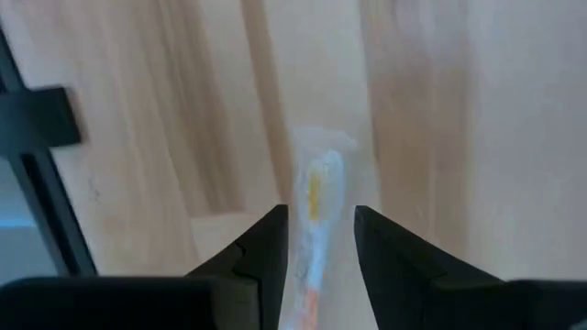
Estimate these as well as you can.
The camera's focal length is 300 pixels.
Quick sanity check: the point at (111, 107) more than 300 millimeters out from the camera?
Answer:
no
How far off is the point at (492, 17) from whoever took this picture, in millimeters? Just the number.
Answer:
110
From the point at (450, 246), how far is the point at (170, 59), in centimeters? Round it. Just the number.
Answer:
15
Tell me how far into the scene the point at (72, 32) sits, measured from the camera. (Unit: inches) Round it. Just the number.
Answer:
5
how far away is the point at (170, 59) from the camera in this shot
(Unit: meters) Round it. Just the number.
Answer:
0.12
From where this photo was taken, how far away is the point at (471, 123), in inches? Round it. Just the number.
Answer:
5
